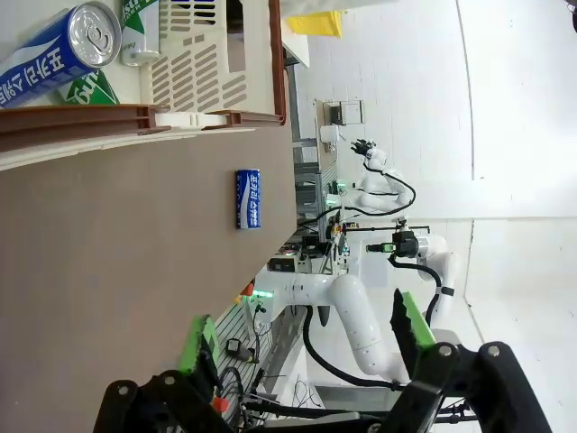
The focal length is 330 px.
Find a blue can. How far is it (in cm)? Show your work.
Location: (247, 178)
Endpoints: (248, 170), (248, 228)
Span in pixels = 228 - 170 = 58 px
Actual span: about 12.8 cm
Depth = focal length * actual span / span in pixels = 330 * 12.8 / 58 = 72.8 cm
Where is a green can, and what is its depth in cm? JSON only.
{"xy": [91, 89], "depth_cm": 26.0}
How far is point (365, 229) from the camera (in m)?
3.29
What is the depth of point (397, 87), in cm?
347.6
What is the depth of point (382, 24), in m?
3.24
